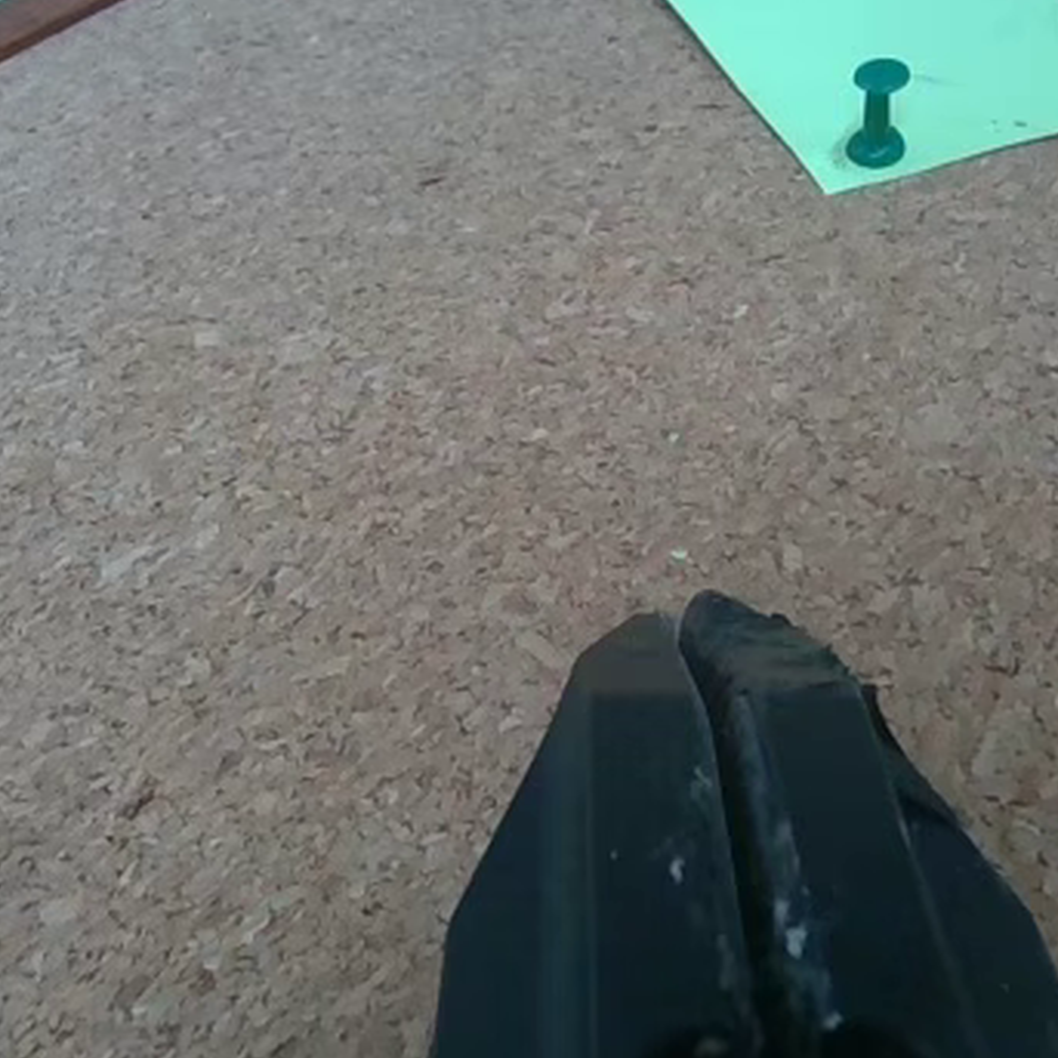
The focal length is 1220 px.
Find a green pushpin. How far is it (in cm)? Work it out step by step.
Location: (880, 118)
Endpoints: (875, 168), (879, 60)
Size in the image = √((879 - 875)² + (168 - 60)²) = 108 px
Real size ≈ 1.4 cm
Depth = focal length × real size / size in the image = 1220 × 1.4 / 108 = 15.8 cm
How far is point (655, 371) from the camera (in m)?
0.137
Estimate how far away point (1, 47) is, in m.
0.213
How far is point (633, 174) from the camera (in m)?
0.164
